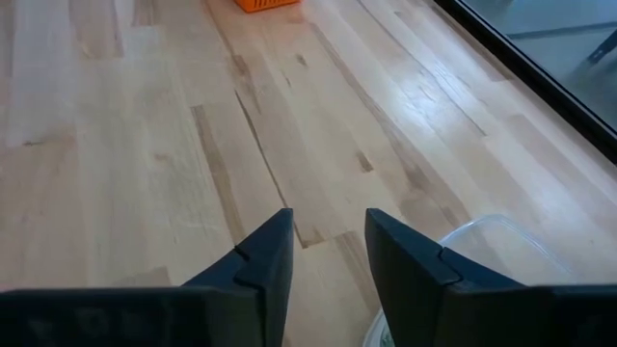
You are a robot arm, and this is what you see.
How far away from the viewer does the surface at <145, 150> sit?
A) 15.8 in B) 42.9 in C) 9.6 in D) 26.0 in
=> C
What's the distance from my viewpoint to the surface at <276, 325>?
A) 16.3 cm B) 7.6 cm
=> B
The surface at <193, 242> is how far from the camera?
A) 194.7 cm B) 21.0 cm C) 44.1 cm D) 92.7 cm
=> B
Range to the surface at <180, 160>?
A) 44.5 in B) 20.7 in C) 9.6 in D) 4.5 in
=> C
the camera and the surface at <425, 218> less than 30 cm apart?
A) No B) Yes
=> B
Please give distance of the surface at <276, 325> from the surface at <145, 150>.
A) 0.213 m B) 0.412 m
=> A
